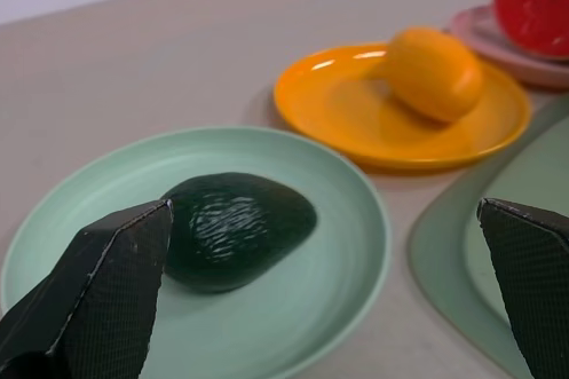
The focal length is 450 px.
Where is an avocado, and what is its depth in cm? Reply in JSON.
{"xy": [236, 227], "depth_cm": 19.9}
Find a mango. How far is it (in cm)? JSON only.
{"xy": [434, 71], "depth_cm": 30.6}
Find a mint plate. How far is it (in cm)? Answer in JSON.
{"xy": [297, 300], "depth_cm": 20.3}
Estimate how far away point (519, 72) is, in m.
0.36
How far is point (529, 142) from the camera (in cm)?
30.0
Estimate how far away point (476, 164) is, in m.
0.28
